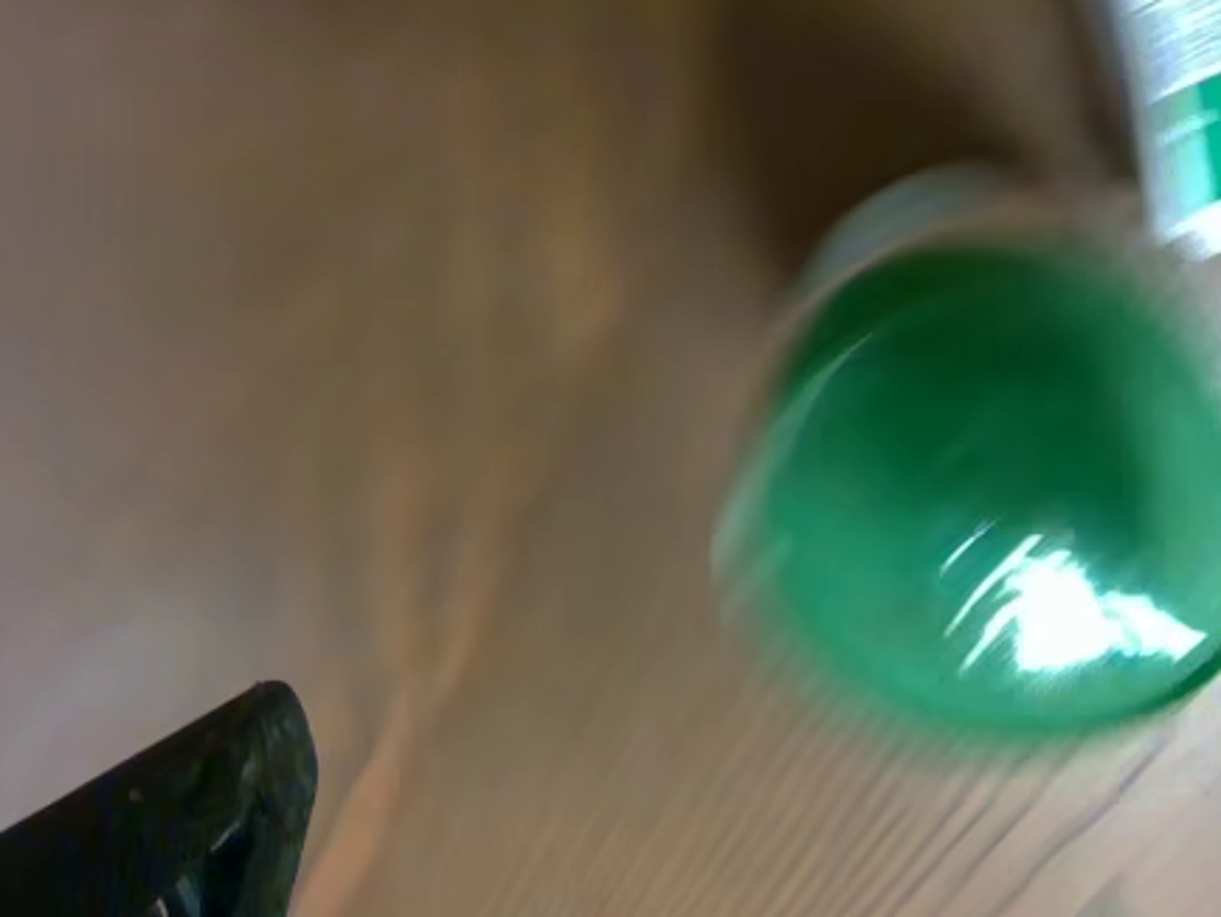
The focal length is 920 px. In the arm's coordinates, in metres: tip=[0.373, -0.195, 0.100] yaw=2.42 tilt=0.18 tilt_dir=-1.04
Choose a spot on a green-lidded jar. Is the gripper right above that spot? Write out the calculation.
Green-lidded jar: pixel (1005, 518)
Where the gripper would land: (787, 594)
Gap right in the image ≈ 0.026 m
Gap up in the image ≈ 0.014 m
Image right, in the arm's axes = (cos(yaw), sin(yaw)) = (cos(2.42), sin(2.42)) = (-0.751, 0.661)
Image up, in the arm's axes = (-sin(yaw), cos(yaw)) = (-0.661, -0.751)
Move = gap right × image right + gap up × image up = 0.026 × (-0.751, 0.661) + 0.014 × (-0.661, -0.751) = (-0.029, 0.007) m
New position = tip + move = (0.373, -0.195) + (-0.029, 0.007) = (0.344, -0.188) m
Distance to move = √((-0.029)² + 0.007²) = 0.030 m
Lined up (within 0.02 m)? 0.030 ≥ 0.02, so no
